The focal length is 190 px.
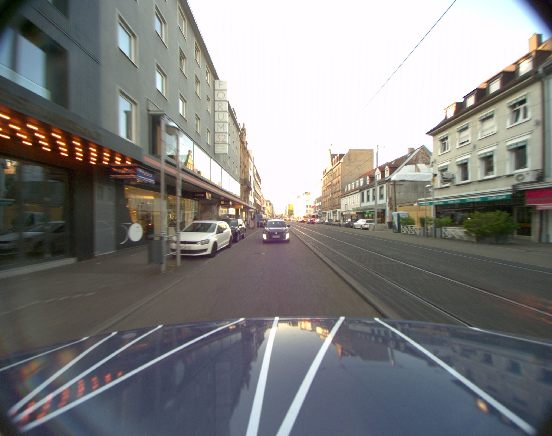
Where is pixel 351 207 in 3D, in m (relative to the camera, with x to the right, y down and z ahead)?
(16.67, -2.93, 43.69)

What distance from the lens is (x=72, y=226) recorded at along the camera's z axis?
6.25m

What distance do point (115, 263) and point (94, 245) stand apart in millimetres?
972

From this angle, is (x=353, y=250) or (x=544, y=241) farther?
(x=544, y=241)

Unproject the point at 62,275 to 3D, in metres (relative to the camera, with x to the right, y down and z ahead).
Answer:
(-6.13, 1.57, 5.54)

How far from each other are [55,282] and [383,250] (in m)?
11.7

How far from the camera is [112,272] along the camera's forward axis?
580cm

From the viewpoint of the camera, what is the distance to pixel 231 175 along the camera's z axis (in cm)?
2381

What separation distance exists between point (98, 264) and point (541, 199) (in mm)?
21748

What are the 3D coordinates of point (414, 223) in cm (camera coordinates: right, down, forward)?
(1391, 28, 1966)

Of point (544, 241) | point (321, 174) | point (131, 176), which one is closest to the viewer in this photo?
point (131, 176)

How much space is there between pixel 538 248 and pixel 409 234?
874 cm

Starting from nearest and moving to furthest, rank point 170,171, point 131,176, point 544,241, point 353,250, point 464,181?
1. point 131,176
2. point 170,171
3. point 353,250
4. point 544,241
5. point 464,181

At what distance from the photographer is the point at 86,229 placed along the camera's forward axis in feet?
21.9

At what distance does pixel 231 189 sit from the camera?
24.8 m

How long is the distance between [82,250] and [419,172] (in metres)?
36.4

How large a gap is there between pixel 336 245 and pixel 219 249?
644cm

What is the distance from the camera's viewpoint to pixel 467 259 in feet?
24.1

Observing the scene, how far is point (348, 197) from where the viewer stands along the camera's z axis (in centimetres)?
4550

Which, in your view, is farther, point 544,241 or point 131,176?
point 544,241

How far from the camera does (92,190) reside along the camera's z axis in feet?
22.6

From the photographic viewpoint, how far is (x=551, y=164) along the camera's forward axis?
455 inches

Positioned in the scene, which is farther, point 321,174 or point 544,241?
point 321,174
